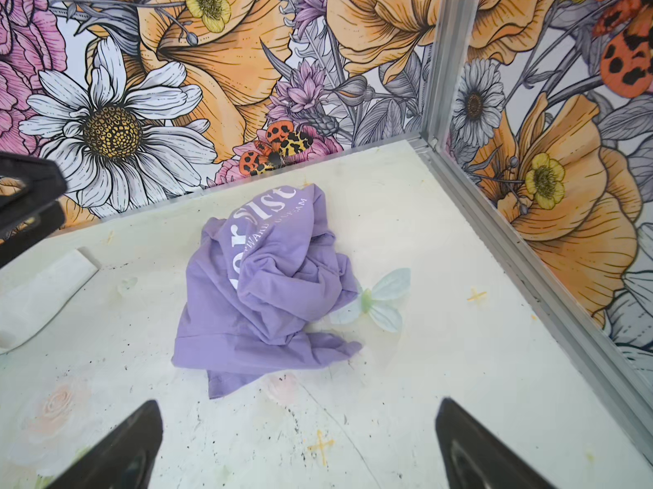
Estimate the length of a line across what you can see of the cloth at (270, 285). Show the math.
Physical size ≈ 20.8 cm
Edges: (183, 311), (349, 263)
Apparent size = √((349 - 183)² + (311 - 263)²) = 173 px
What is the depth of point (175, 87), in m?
0.441
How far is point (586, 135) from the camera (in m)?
0.290
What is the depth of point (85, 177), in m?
0.523
